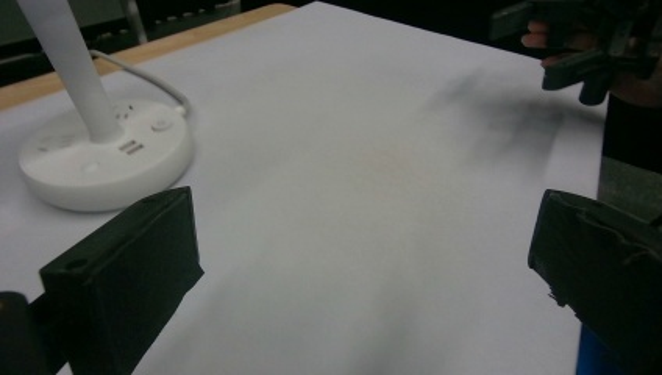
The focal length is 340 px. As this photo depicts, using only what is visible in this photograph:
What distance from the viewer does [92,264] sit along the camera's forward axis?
5.7 centimetres

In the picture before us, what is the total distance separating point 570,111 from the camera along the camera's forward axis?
391mm

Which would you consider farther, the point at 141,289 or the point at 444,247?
the point at 444,247

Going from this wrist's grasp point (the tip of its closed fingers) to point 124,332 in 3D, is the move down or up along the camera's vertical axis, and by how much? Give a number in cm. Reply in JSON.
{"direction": "down", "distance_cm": 2.0}

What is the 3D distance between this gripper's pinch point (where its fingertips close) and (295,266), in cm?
12.1

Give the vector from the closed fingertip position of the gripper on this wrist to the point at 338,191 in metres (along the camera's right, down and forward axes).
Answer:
(-0.004, -0.005, 0.162)

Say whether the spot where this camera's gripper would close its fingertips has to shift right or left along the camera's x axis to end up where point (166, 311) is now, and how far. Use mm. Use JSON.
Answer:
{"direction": "left", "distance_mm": 47}

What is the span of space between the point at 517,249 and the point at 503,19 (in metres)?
0.227

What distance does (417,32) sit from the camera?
555mm

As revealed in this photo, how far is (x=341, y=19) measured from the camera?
579 mm

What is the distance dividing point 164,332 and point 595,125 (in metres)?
0.452

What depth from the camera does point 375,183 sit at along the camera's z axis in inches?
11.21

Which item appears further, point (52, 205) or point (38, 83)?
point (38, 83)

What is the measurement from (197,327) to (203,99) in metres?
0.254

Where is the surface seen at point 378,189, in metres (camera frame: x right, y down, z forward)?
(0.039, 0.002, 0.280)

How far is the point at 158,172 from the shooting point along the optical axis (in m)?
0.248

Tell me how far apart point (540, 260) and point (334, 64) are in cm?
40.8

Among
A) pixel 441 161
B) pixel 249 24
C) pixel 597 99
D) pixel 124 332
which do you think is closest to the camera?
pixel 124 332

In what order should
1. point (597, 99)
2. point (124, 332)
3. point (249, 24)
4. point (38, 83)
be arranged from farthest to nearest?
point (249, 24) → point (38, 83) → point (597, 99) → point (124, 332)

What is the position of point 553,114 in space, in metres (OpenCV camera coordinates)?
(0.253, -0.083, 0.383)

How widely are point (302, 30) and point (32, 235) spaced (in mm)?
439

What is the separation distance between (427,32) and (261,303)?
522 mm

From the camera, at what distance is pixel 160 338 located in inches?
7.21

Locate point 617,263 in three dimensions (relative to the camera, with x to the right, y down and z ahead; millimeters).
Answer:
(55, 14, 64)

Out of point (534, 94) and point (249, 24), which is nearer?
point (534, 94)

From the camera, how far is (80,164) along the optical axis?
0.774ft

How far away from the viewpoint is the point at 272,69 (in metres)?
0.425
